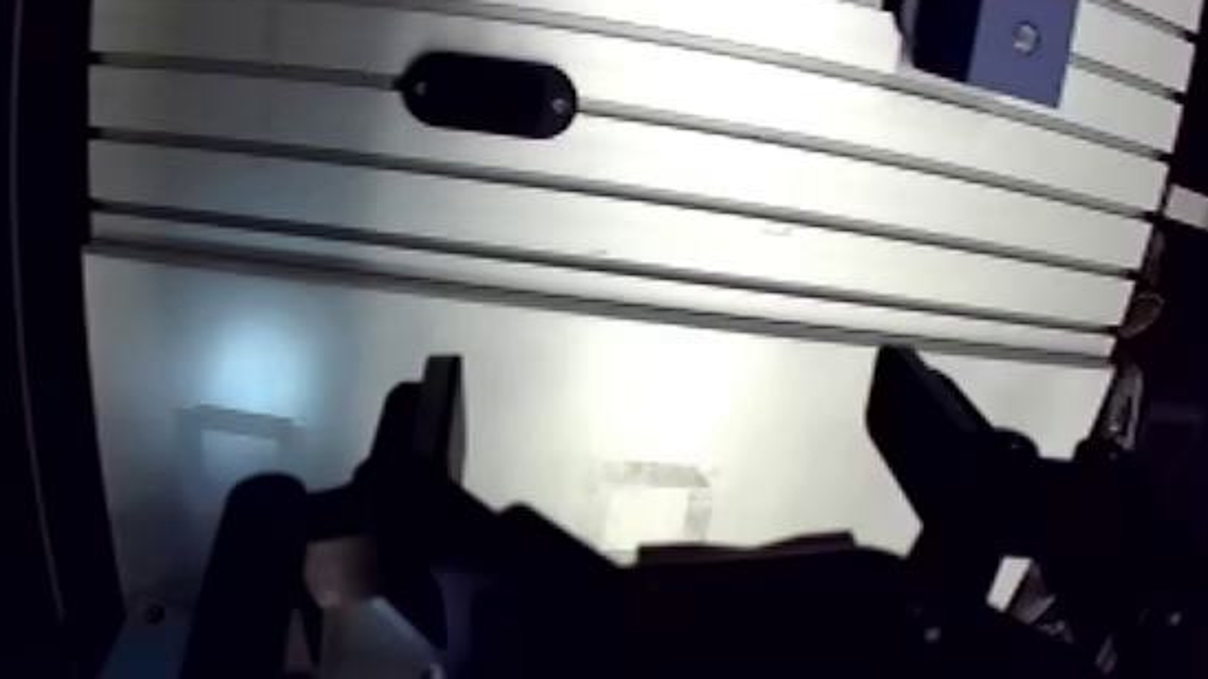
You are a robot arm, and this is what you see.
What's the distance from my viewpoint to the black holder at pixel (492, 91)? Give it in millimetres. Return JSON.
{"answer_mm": 484}
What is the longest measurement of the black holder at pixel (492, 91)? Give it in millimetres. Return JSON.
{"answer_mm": 112}
